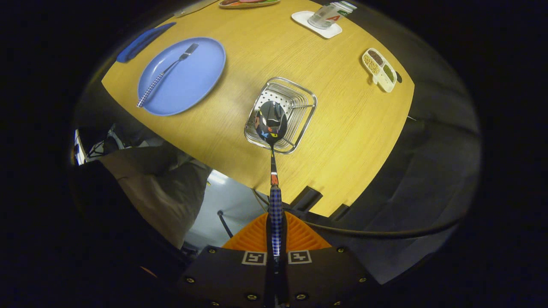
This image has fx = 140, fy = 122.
[request] Please report the distance between the lens and the point at (320,161). Reply in plain English.
[reply] Measured from the camera, the point at (320,161) is 31.1 centimetres away.
[request] what is distance of the point at (290,159) to the camera
Reply in plain English.
[reply] In camera coordinates, the point at (290,159) has a depth of 29.6 centimetres.
[request] What's the distance to the point at (348,101) from the camera position? Reply in plain English.
[reply] The point at (348,101) appears at a camera distance of 26.9 centimetres.
[request] is the camera less than 40 centimetres away from the point at (301,154)
[reply] yep
[request] From this vantage point, how far off is the point at (310,134)? Reply in plain English.
[reply] In camera coordinates, the point at (310,134) has a depth of 28.3 centimetres.
[request] Which of these is closer to the viewer: the point at (384,193) or the point at (175,90)? Reply in plain English.
[reply] Looking at the point at (384,193) and the point at (175,90), what sits nearer the lens is the point at (175,90).
[request] Distance from the point at (384,193) to the point at (175,90)? Reply in plain English.
[reply] The vector from the point at (175,90) to the point at (384,193) has a length of 86.6 centimetres.
[request] Distance, the point at (320,161) to the point at (310,134)? Reply in plain English.
[reply] From the point at (320,161) to the point at (310,134) it is 7.7 centimetres.
